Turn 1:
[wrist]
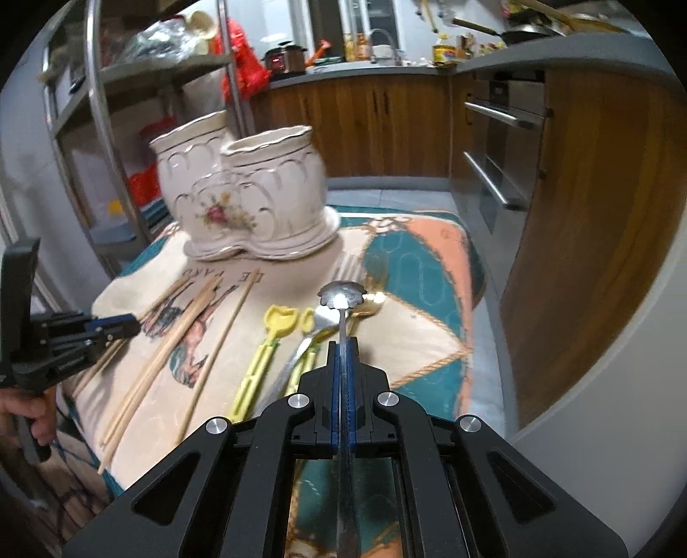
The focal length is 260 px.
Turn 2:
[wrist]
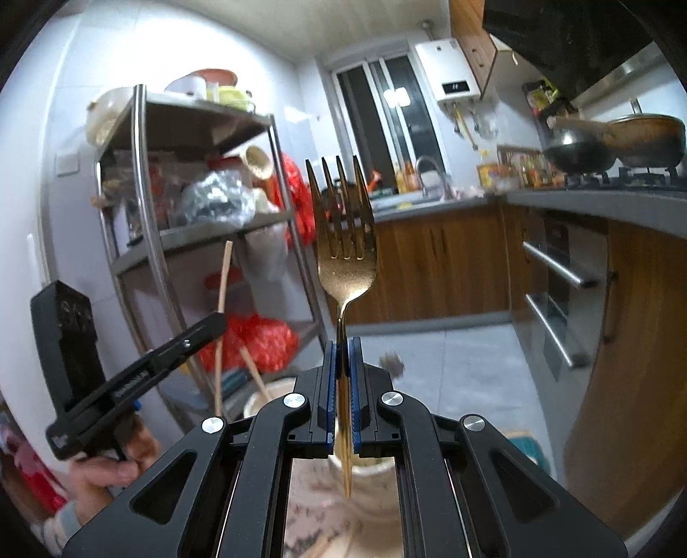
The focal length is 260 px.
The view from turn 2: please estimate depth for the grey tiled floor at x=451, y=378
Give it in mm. 1141
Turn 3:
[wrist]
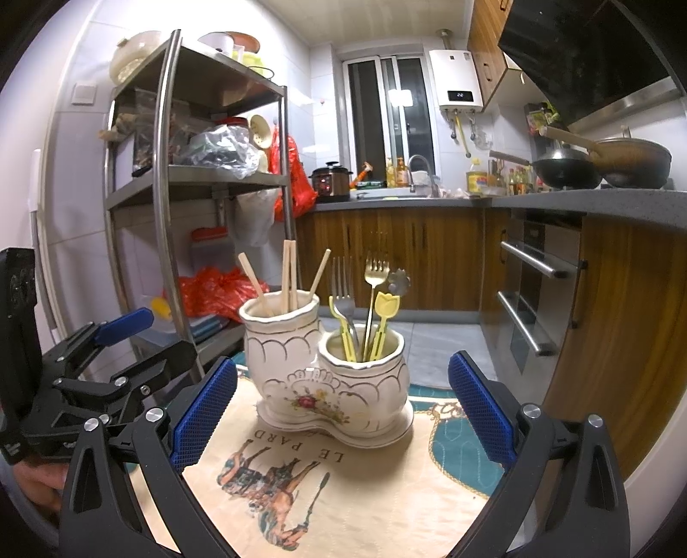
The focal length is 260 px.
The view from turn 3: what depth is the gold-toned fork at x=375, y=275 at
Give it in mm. 295
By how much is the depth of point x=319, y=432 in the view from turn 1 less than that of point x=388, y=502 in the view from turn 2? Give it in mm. 110
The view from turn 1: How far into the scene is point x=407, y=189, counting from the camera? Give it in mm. 1557
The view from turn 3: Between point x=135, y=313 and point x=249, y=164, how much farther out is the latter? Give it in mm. 481
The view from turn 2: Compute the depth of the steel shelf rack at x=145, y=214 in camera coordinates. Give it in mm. 419
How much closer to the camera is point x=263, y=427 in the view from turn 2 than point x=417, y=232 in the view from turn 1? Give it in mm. 195
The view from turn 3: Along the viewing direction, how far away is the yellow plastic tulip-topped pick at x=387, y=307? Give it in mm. 268
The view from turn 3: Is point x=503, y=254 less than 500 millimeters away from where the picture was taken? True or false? false
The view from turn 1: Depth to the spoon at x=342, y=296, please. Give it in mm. 140
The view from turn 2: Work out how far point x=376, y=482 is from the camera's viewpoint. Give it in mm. 177
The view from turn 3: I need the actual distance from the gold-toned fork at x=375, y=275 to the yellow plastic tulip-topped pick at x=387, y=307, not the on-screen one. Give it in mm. 44
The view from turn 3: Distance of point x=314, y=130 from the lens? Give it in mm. 1911
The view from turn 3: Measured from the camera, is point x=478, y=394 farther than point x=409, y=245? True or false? false
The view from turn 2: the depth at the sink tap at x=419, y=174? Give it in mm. 1866
